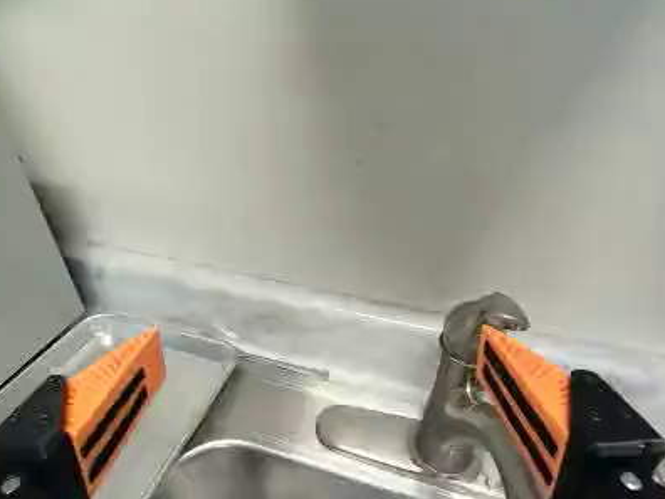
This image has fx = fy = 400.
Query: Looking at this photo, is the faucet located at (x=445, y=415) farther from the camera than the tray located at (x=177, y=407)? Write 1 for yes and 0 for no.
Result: 0
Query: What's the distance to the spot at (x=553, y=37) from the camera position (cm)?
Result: 28.7
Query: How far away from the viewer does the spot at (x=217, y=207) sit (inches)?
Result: 17.8
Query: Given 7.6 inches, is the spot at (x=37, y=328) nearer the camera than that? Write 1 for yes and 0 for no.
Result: 0
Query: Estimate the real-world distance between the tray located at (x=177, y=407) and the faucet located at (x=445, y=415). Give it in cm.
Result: 29.3
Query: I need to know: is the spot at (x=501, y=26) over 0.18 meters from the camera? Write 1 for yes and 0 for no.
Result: 1
